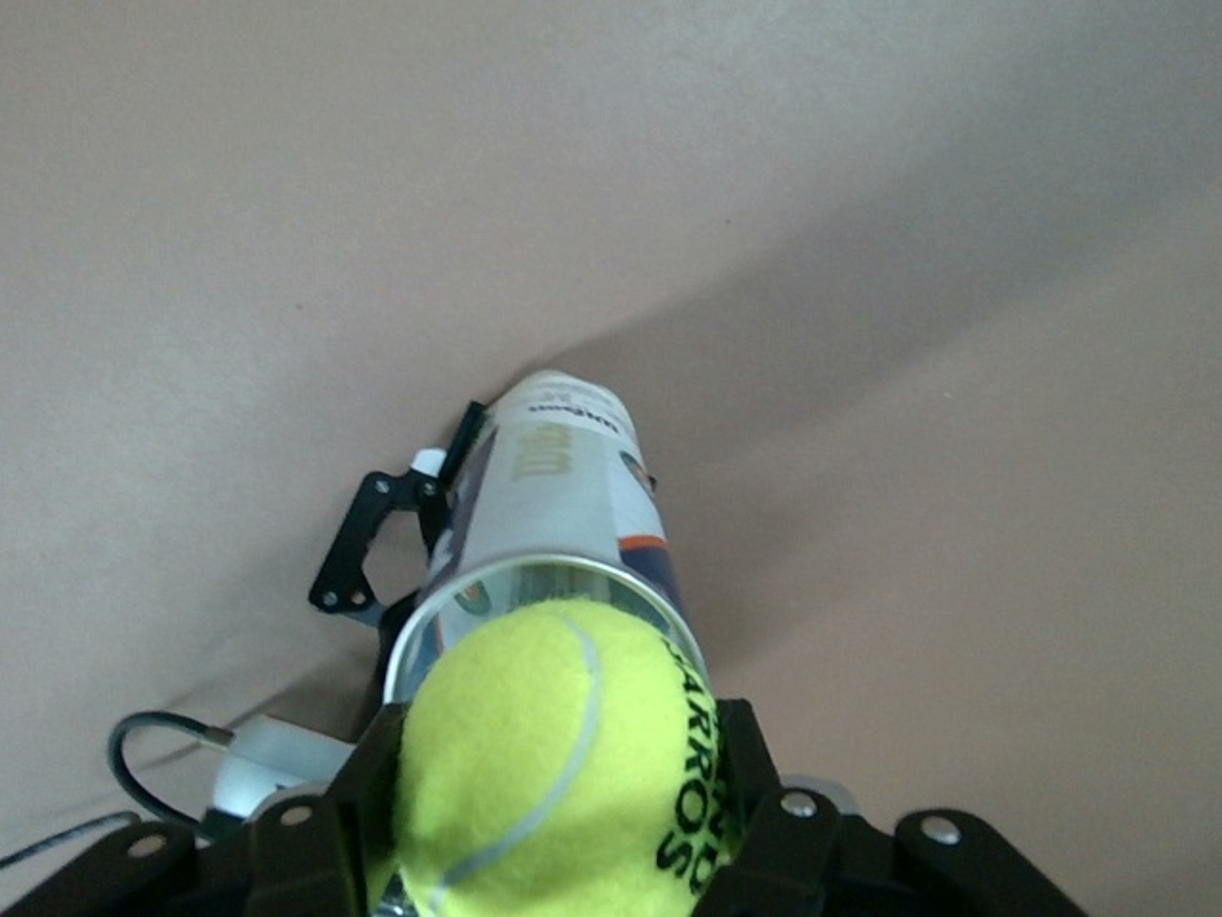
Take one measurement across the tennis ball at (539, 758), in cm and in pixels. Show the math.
True size ≈ 5.6 cm
Opposite edges: (401, 758), (716, 758)
Size in pixels = 716 - 401 = 315 px
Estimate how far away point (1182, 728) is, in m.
0.444
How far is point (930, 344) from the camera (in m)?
0.361
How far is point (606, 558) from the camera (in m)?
0.173
